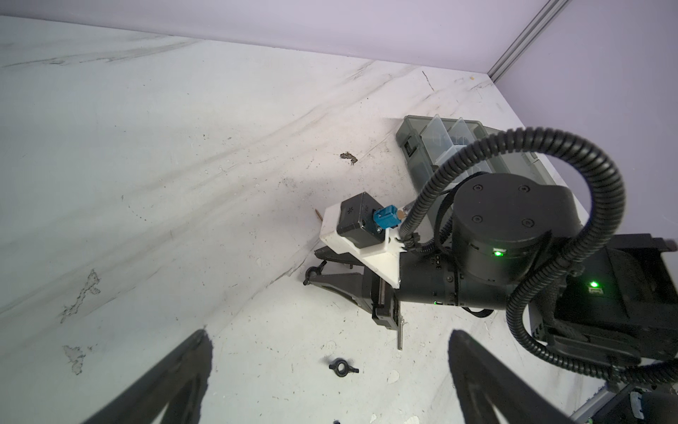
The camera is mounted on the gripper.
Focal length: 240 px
depth at point (65,106): 12 inches.
closer one (point (128,124), point (461,214)): Point (461,214).
3D dist point (312,202) to point (58,323): 11 inches.
range to point (58,323): 9 inches.
